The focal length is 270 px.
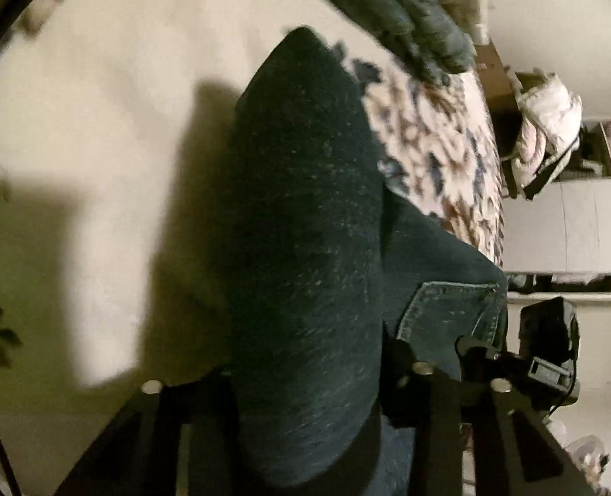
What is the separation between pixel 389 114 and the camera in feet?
0.619

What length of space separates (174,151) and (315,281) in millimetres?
70

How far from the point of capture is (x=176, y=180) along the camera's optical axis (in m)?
0.088

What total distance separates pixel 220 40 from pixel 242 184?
86mm

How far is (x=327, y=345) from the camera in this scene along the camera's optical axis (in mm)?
63

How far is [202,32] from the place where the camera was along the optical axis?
0.289ft

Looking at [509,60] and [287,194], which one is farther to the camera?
[509,60]

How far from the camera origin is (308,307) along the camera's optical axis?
6.4 centimetres

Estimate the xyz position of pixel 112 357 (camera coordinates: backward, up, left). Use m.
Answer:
(-0.067, -0.036, 0.066)

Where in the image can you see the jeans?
(304, 257)

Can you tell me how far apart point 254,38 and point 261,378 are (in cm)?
15.1

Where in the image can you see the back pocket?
(447, 314)

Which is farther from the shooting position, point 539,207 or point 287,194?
point 539,207

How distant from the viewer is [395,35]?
19.3 cm

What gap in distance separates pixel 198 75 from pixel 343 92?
0.211 feet

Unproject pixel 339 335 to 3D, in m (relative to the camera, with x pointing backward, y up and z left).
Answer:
(-0.065, -0.022, -0.009)

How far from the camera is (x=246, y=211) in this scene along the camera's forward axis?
0.073m

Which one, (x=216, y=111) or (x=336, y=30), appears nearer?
(x=216, y=111)

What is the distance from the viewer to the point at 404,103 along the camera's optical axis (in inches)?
8.26
